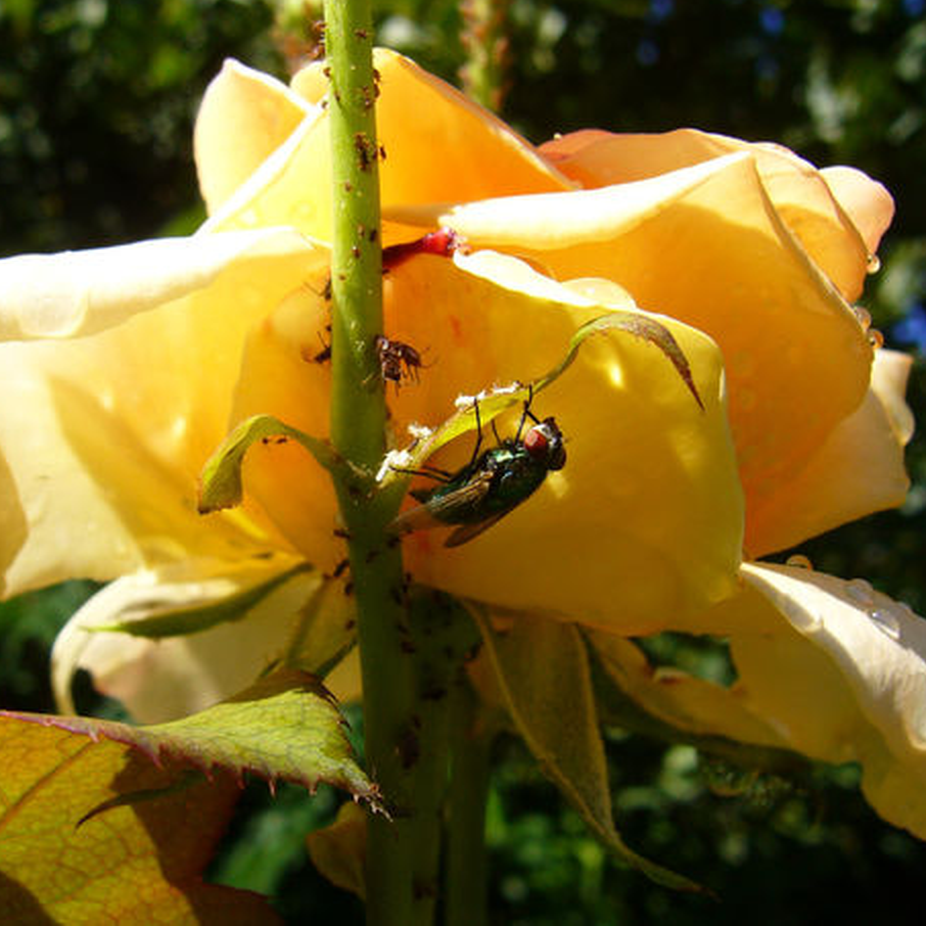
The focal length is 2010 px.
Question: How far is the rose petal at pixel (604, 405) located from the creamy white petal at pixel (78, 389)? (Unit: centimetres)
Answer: 2.7cm

